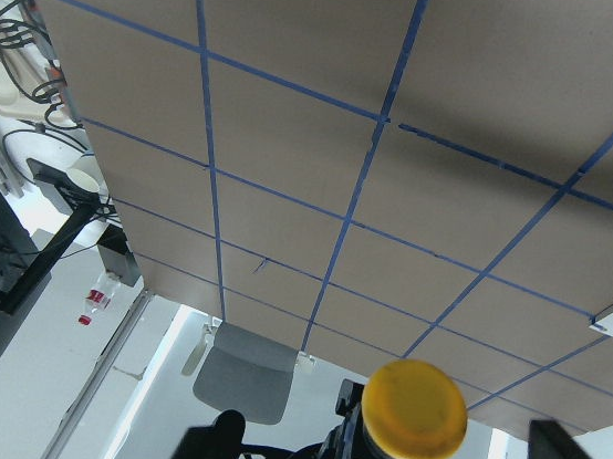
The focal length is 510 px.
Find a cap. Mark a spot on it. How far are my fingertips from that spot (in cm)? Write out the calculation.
Where the fingertips would meet: pixel (368, 434), depth ≈ 16.0 cm
Cap: pixel (416, 413), depth ≈ 25.4 cm
Ahead = object depth - fingertip depth = 25.4 - 16.0 = 9.4 cm
Right of the fingertips ≈ 3.0 cm
Down from the fingertips ≈ 2.3 cm
Distance = √(ahead² + right² + down²) = √(9.4² + 3.0² + 2.3²) = 10.1 cm
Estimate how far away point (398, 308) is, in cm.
105.0
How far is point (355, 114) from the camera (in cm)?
64.8
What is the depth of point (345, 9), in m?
0.533
